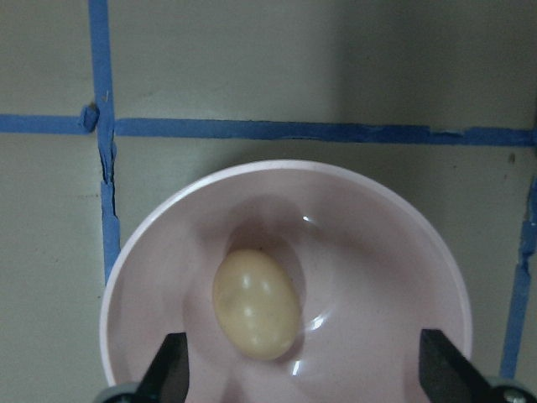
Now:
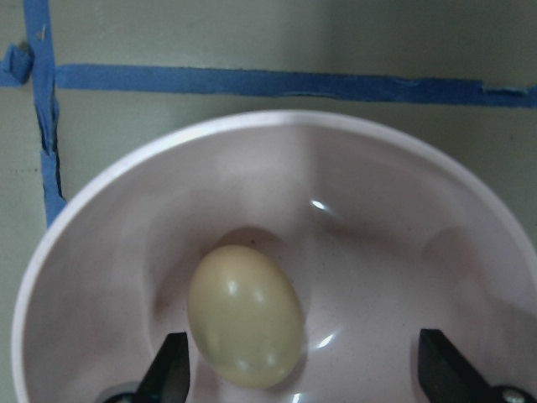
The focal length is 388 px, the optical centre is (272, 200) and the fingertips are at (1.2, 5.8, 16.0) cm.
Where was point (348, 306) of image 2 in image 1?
[335, 297]
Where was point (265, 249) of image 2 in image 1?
[270, 253]
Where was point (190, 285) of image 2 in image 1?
[215, 279]
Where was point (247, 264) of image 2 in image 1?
[257, 266]
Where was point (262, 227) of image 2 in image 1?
[267, 236]
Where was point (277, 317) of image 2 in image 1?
[279, 303]
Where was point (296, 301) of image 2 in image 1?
[295, 294]
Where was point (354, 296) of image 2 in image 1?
[339, 289]
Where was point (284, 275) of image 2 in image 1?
[286, 275]
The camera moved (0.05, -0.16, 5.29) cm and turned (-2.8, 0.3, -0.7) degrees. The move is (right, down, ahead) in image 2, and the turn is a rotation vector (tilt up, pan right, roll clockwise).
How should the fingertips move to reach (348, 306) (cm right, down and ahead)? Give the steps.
Match in image 1: (335, 297)
Lens distortion: small
With the camera's turn undone = (335, 297) rotated by (2.8, -0.3, 0.7) degrees = (331, 278)
Shift in y = 278 - 306 = -28 px
Pixels from centre = 278 - 200 = 78 px
Depth = (focal length * move down - pixels from centre * move ahead) / shift = (388 * (-0.16) - 78 * 5.29) / (-28) = (-62.08 - 412.62) / (-28) = -474.7 / (-28) = 17.0 cm
Right of the camera = (x - centre x) * depth / focal length = (348 - 272) * 17.0 / 388 = 3.3 cm
Down from the camera = (y - centre y) * depth / focal length = (306 - 200) * 17.0 / 388 = 4.6 cm
From the fingertips = (right, down, depth) - fingertips = (3.3, 4.6, 17.0) - (1.2, 5.8, 16.0) = (2.1, -1.2, 1.0) cm
Between the fingers? maybe
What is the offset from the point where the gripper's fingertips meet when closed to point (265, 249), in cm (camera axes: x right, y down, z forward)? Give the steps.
Match in image 1: (270, 253)
Lens distortion: small
With the camera's turn undone = (270, 253) rotated by (2.8, -0.3, 0.7) degrees = (267, 234)
Shift in y = 234 - 249 = -15 px
Pixels from centre = 234 - 200 = 34 px
Depth = (focal length * move down - pixels from centre * move ahead) / shift = (388 * (-0.16) - 34 * 5.29) / (-15) = (-62.08 - 179.86) / (-15) = -241.94 / (-15) = 16.1 cm
Right of the camera = (x - centre x) * depth / focal length = (265 - 272) * 16.1 / 388 = -0.3 cm
Down from the camera = (y - centre y) * depth / focal length = (249 - 200) * 16.1 / 388 = 2.0 cm
From the fingertips = (right, down, depth) - fingertips = (-0.3, 2.0, 16.1) - (1.2, 5.8, 16.0) = (-1.5, -3.8, 0.1) cm
Between the fingers? no
